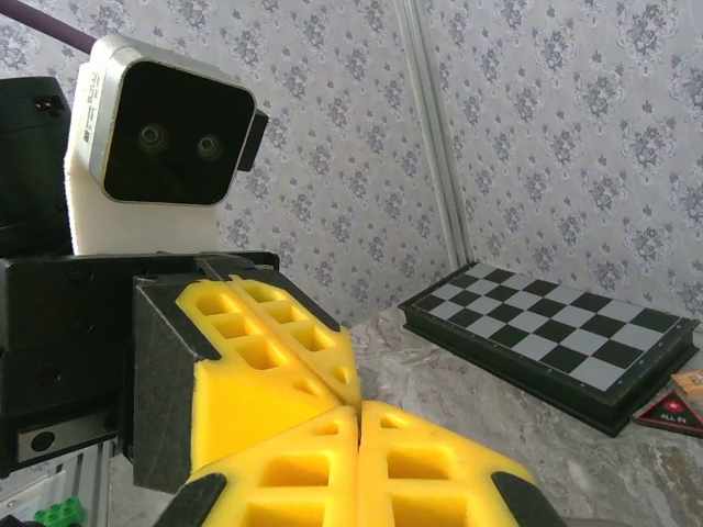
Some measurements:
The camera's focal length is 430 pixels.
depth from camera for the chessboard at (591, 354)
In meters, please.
It's roughly 0.494 meters from the lens.
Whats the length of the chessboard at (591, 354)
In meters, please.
I'd guess 0.360 meters.
